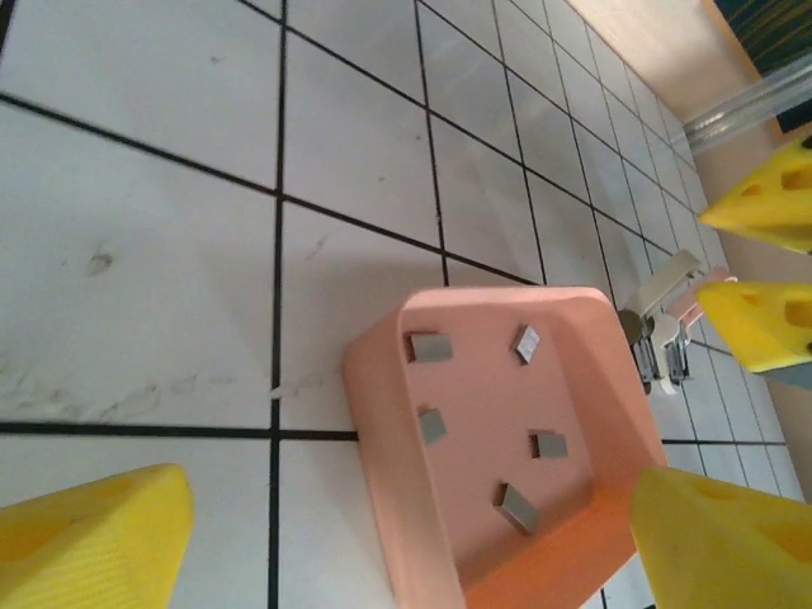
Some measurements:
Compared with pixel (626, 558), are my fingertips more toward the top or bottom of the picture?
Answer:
top
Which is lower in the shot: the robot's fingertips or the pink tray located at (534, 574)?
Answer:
the pink tray located at (534, 574)
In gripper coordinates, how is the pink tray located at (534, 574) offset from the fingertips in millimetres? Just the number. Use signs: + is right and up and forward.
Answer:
(57, -134, 78)
